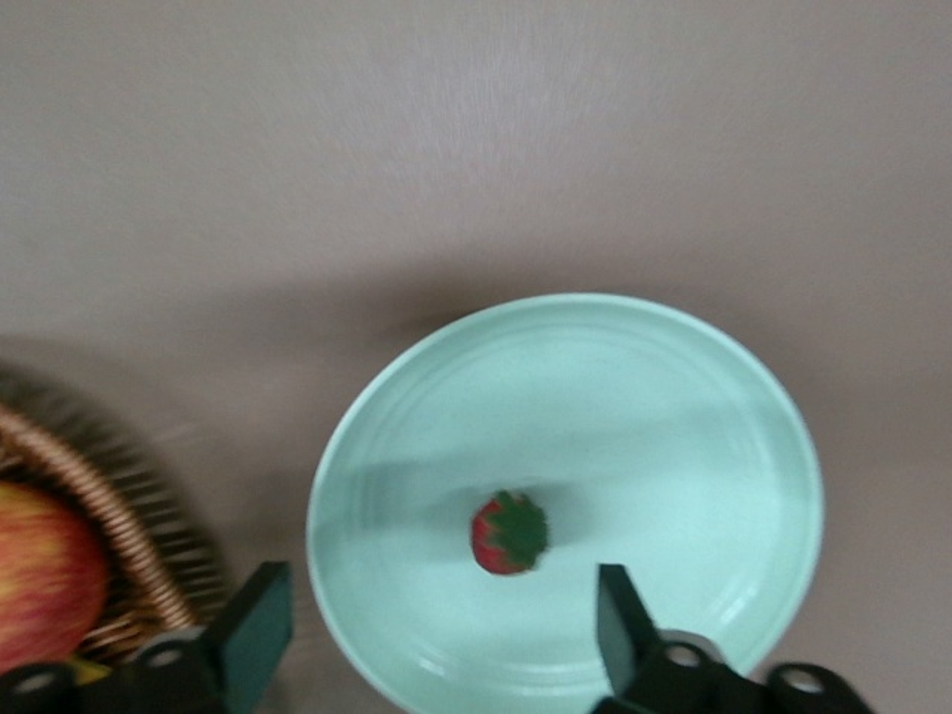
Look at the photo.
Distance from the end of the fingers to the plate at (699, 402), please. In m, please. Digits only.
0.12
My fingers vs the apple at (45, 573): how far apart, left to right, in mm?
132 left
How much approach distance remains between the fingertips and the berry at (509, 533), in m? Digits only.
0.05
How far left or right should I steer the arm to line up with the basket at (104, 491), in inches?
5 left
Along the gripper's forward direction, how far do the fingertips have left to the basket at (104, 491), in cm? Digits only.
4
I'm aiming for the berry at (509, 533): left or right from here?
right
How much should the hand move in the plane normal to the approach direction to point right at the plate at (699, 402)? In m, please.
0.10 right / 0.04 up
